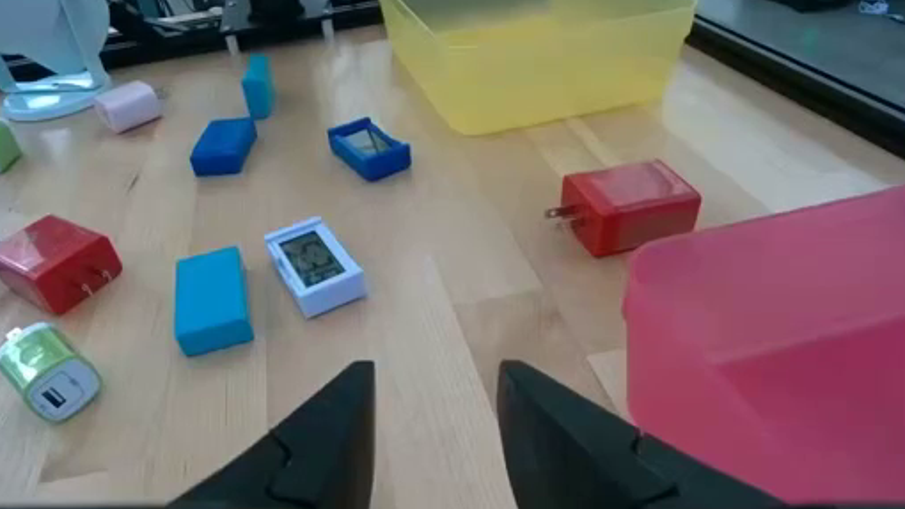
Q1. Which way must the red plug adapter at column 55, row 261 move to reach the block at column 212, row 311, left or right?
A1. right

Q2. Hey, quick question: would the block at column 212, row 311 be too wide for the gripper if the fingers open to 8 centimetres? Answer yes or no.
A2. no

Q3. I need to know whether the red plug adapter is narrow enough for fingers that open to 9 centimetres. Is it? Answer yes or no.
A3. yes

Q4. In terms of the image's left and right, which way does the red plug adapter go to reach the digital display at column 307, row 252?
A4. right

